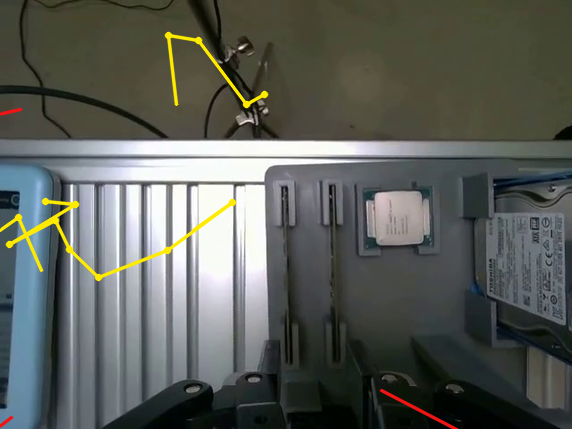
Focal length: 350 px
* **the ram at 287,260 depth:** 27.8 centimeters.
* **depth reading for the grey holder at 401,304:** 28.7 centimeters.
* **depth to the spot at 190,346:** 30.0 centimeters.
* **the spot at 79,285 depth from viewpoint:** 29.8 centimeters.
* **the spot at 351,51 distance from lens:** 115.7 centimeters.
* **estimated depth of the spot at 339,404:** 27.6 centimeters.
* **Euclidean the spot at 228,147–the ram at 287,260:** 10.7 centimeters.
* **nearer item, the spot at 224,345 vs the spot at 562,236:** The spot at 562,236.
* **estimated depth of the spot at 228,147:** 29.6 centimeters.
